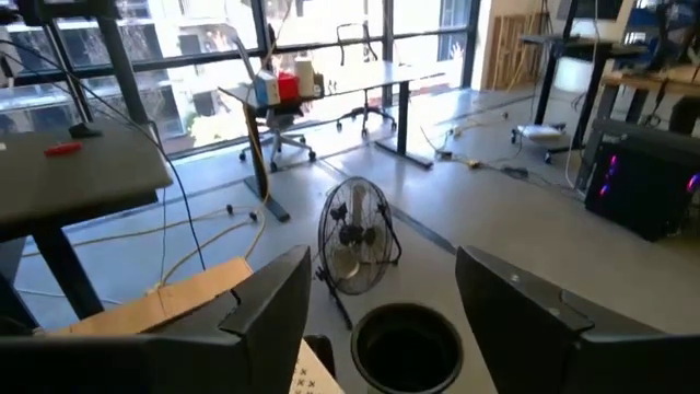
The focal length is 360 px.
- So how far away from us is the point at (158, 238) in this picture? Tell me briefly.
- The point at (158, 238) is at a depth of 7.6 feet.
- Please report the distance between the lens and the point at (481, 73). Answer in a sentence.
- The picture puts the point at (481, 73) at a depth of 15.7 feet.
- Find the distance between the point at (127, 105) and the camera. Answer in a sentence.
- The picture puts the point at (127, 105) at a depth of 3.6 feet.
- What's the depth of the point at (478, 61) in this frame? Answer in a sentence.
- The point at (478, 61) appears at a camera distance of 15.7 feet.
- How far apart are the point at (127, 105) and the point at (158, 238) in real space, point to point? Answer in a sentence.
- In the real scene, the point at (127, 105) and the point at (158, 238) are separated by 4.8 feet, point to point.
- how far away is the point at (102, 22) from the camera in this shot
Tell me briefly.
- The point at (102, 22) sits 3.2 feet from the camera.
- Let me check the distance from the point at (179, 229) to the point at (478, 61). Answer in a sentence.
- The segment joining the point at (179, 229) and the point at (478, 61) has a length of 13.9 feet.
